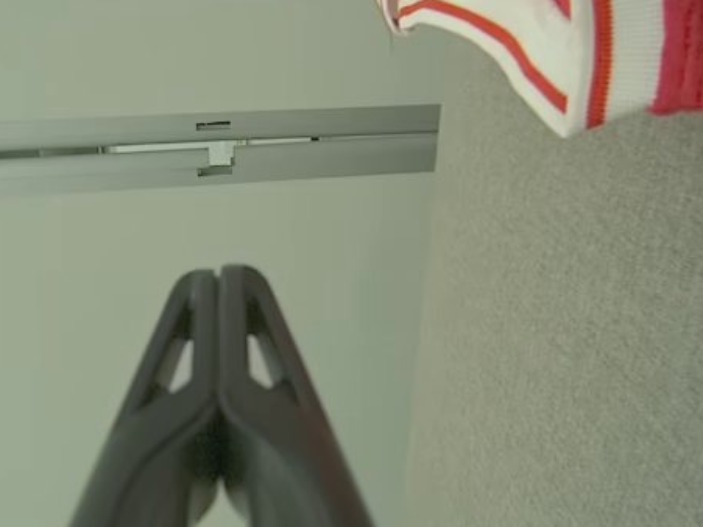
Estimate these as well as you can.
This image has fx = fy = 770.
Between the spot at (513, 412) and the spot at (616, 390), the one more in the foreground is the spot at (616, 390).
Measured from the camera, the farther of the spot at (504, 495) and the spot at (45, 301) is the spot at (45, 301).
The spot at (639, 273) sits 21.3 cm from the camera.
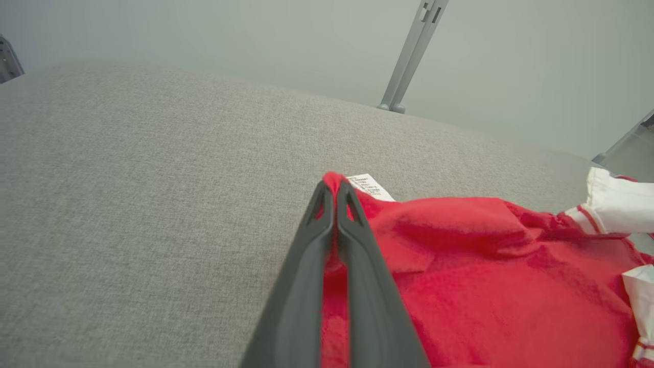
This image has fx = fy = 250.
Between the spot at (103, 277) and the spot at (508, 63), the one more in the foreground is the spot at (103, 277).
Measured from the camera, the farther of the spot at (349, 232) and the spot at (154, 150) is the spot at (154, 150).
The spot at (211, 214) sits 17.5 cm from the camera.
